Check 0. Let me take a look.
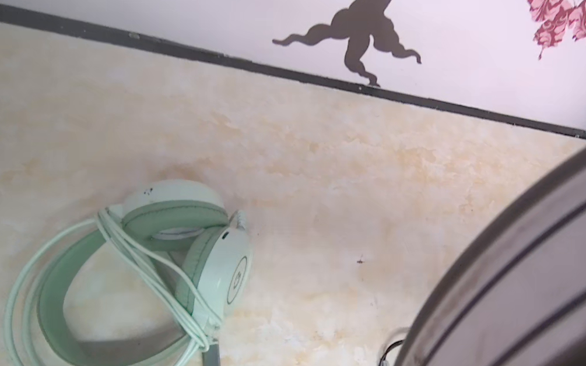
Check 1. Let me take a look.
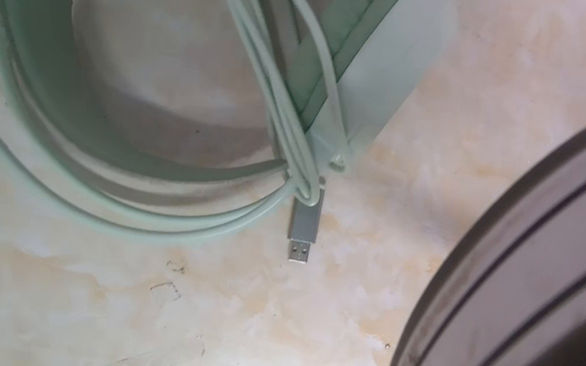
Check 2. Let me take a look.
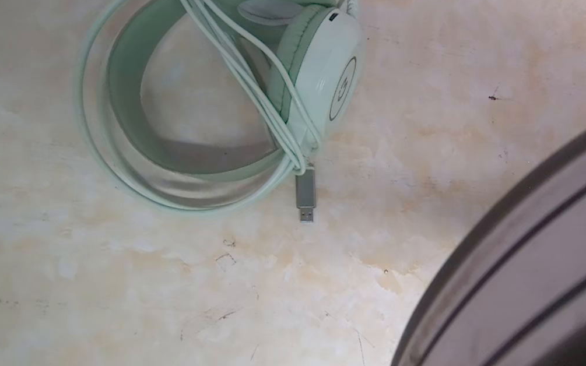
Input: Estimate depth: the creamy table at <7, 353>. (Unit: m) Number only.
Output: 0.350
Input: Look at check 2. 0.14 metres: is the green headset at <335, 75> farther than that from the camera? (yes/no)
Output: yes
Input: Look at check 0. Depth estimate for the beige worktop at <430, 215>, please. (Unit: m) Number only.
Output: 0.596
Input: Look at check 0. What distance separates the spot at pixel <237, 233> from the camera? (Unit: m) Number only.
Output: 0.442
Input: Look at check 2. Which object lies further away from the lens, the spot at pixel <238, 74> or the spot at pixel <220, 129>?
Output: spot at pixel <220, 129>
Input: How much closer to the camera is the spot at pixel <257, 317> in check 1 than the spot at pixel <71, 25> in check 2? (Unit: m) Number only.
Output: 0.148
